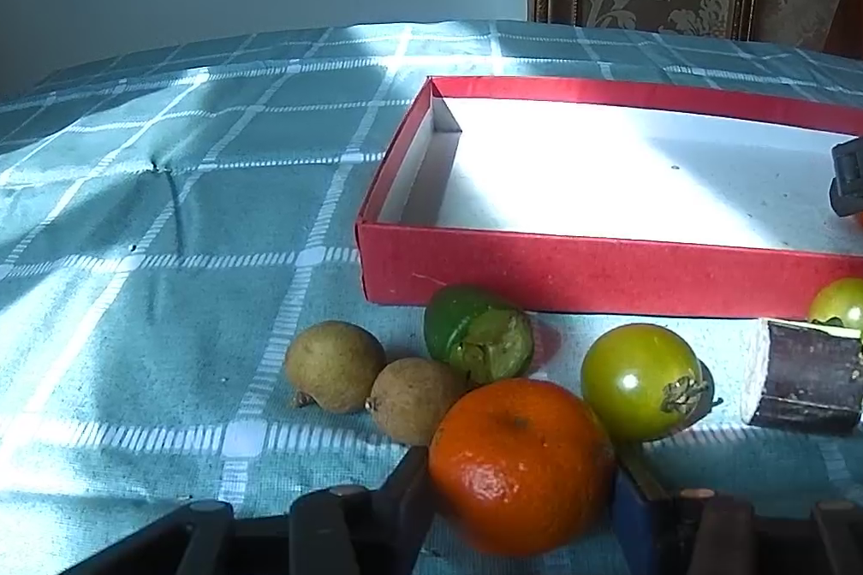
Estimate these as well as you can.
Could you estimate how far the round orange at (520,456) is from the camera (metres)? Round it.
0.13m
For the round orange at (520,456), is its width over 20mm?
Yes
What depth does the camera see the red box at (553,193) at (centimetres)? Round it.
31cm
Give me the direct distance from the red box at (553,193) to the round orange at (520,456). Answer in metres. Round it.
0.20m
